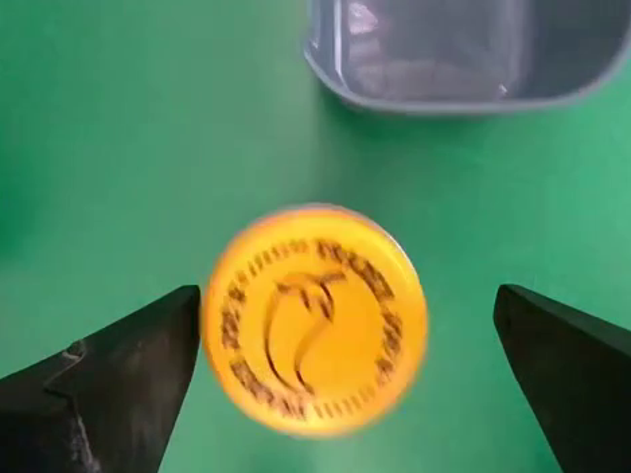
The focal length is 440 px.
Judging by eye, pixel (345, 164) is 19.8 centimetres from the camera.
Measured from the camera, pixel (468, 386) is 20.1 centimetres away.
Pixel (563, 215) sits deeper in the scene than pixel (82, 417), by 13.4 centimetres.
The distance from the camera to pixel (381, 350) is 9.1 centimetres.
